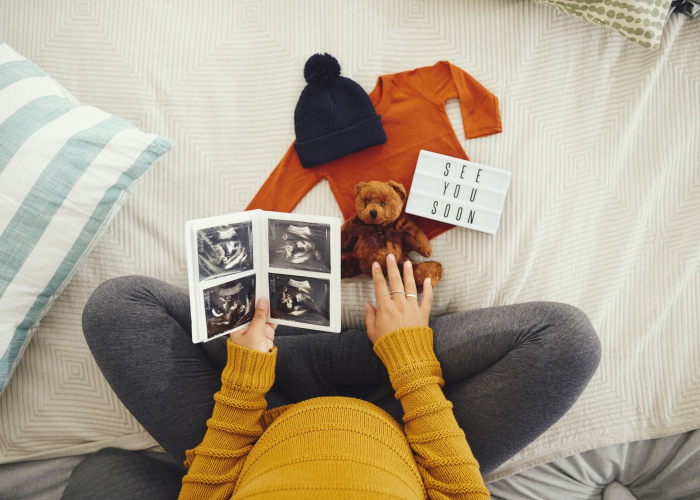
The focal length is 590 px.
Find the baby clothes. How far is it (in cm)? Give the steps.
Location: (401, 145)
Opposite edges: (246, 208), (487, 90)
Span in the image = sqrt((487 - 246)**2 + (208 - 90)**2) = 268 px
Actual span ~ 53.7 cm
Distance from the camera = focal length * actual span / span in the image = 590 * 53.7 / 268 = 118.2 cm
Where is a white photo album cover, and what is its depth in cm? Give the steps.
Location: (263, 271)
Opposite edges: (189, 276), (339, 265)
Span in the image = sqrt((339 - 189)**2 + (276 - 265)**2) = 150 px
Actual span ~ 25.7 cm
Distance from the camera = focal length * actual span / span in the image = 590 * 25.7 / 150 = 101.1 cm
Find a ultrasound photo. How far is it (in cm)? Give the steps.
Location: (229, 304)
Opposite edges: (206, 337), (254, 276)
Span in the image = sqrt((254 - 206)**2 + (337 - 276)**2) = 78 px
Actual span ~ 13.1 cm
Distance from the camera = focal length * actual span / span in the image = 590 * 13.1 / 78 = 99.1 cm
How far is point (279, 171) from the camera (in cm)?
117.0
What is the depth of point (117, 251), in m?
1.17
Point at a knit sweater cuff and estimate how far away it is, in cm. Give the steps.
Location: (408, 354)
Opposite edges: (374, 345), (439, 363)
Span in the image = sqrt((439 - 374)**2 + (363 - 345)**2) = 67 px
Actual span ~ 11.4 cm
Distance from the camera = focal length * actual span / span in the image = 590 * 11.4 / 67 = 100.4 cm
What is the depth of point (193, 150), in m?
1.19
